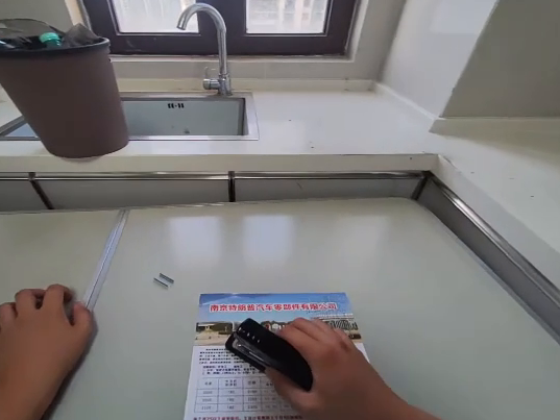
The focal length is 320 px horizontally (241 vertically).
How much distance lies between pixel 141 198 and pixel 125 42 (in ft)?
2.387

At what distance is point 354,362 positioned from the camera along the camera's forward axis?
0.363 m

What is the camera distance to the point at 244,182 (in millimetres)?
709

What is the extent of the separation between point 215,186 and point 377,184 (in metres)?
0.365

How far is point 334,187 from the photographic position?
29.03 inches

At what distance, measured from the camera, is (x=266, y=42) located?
99.4 centimetres

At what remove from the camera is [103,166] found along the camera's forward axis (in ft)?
1.996

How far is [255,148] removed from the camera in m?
0.677

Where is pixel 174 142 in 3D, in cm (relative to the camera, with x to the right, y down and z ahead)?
(-22.2, -18.9, 64.8)

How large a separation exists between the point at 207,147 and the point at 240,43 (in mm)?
619

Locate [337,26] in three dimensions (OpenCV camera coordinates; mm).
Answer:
(183, -763, 953)

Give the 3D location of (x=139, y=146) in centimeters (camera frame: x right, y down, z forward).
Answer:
(-28.9, -17.3, 62.7)

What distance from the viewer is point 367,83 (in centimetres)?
103.5

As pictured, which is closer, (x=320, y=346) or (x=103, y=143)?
(x=320, y=346)

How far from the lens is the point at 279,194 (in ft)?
2.453

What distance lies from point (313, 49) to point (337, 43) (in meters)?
0.078

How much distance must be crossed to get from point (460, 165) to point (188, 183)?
0.540m

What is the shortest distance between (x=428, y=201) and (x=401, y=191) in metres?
0.062

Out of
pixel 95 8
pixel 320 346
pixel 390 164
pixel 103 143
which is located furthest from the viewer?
pixel 95 8

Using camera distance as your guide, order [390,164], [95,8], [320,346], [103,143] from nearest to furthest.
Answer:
[320,346] → [103,143] → [390,164] → [95,8]

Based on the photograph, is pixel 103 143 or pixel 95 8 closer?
pixel 103 143

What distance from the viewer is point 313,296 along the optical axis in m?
0.493
